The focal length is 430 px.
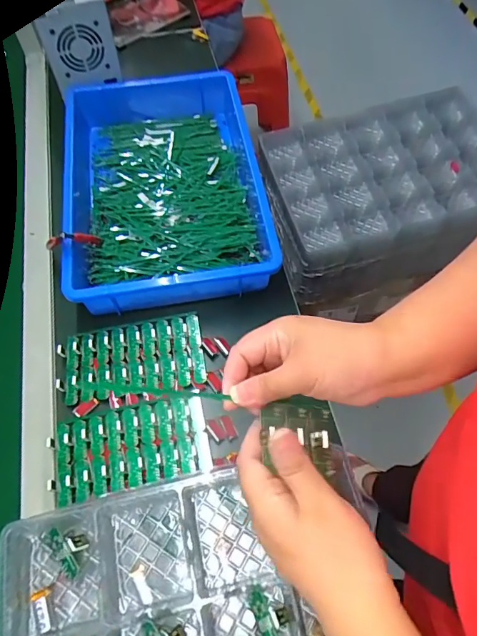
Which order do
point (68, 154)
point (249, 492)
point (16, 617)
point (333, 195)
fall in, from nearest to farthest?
point (249, 492)
point (16, 617)
point (68, 154)
point (333, 195)

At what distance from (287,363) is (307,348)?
0.017 m

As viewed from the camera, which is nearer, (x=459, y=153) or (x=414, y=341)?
(x=414, y=341)

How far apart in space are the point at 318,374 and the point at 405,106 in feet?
2.695

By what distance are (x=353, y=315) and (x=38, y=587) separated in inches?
33.90

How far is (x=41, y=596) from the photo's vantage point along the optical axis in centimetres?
36.7

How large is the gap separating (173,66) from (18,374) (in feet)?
2.356

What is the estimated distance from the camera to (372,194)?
831 mm

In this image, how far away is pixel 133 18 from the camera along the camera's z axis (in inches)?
37.26

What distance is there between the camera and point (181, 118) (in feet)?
2.678

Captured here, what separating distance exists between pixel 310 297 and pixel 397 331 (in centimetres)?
61.6

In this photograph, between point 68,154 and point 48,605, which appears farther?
point 68,154

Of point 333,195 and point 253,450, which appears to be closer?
point 253,450

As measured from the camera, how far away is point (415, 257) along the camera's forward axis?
0.867 metres

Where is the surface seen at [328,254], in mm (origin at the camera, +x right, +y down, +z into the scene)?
(165, -116, 793)

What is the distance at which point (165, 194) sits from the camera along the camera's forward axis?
0.697m

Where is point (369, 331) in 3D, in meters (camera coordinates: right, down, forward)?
(0.091, 0.010, 0.300)

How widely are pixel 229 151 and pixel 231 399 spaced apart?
59.0 cm

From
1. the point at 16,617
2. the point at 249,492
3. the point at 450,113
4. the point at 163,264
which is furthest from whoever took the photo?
the point at 450,113

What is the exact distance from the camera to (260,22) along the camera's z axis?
4.484ft

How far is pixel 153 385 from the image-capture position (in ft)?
1.857

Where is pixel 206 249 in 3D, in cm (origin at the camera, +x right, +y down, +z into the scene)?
(-4.8, -10.0, 63.8)

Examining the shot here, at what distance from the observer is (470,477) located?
0.266 meters
